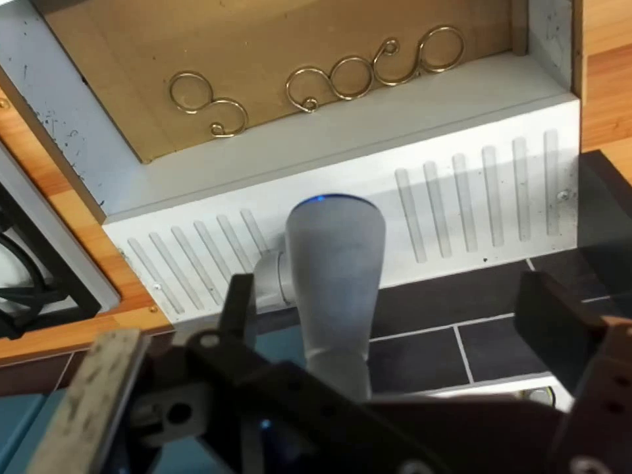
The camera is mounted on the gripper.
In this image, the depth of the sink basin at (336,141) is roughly 33.8 cm.
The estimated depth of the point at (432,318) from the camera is 33.5 cm.
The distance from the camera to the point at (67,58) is 36.3 cm.
